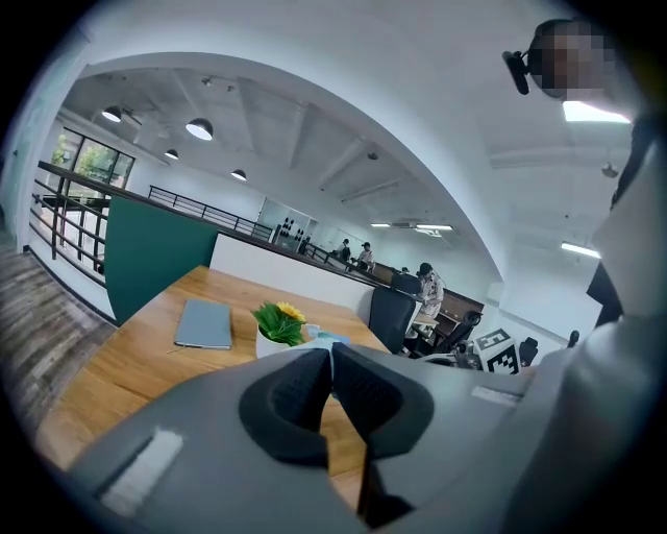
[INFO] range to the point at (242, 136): 315 centimeters
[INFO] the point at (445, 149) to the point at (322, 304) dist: 184 centimeters
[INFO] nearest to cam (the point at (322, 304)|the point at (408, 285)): the point at (322, 304)
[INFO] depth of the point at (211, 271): 71 centimeters
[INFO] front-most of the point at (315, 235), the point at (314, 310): the point at (314, 310)
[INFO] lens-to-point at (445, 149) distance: 116 centimeters
